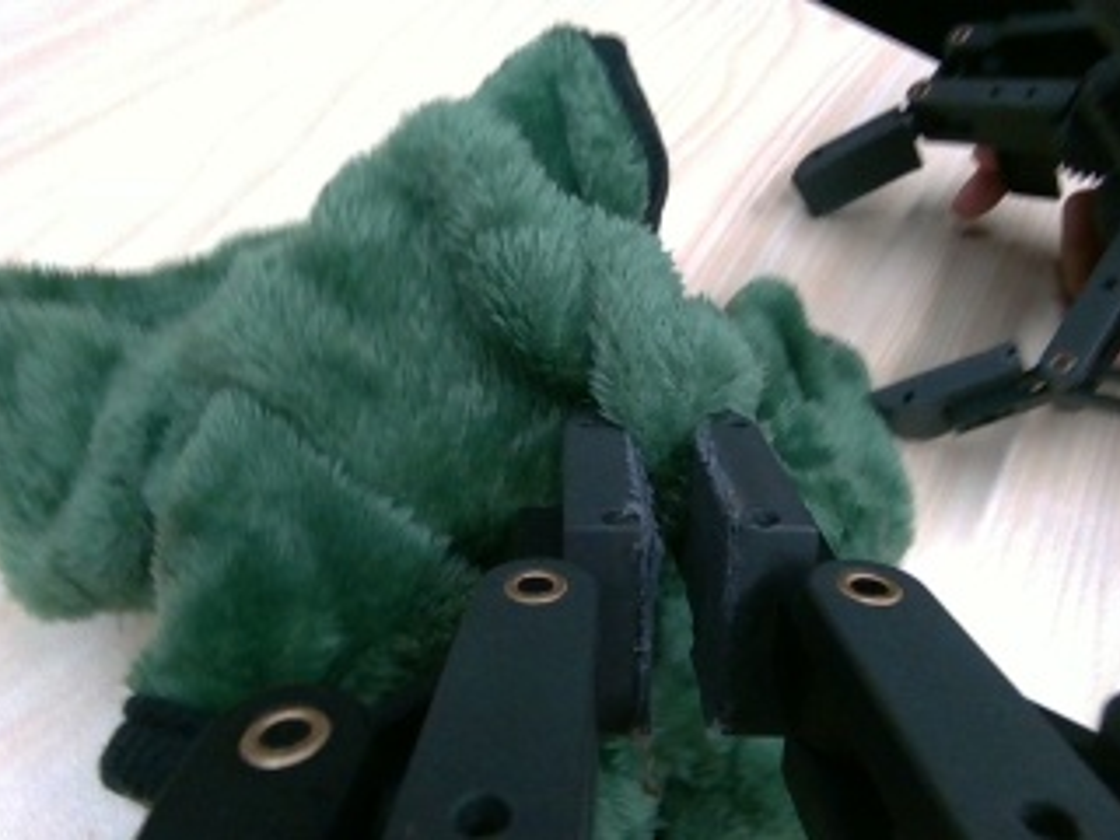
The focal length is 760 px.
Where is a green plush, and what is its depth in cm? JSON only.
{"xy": [260, 414], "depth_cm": 9.4}
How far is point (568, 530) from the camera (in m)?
0.078
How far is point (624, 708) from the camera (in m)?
0.079
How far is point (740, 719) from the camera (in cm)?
8.2
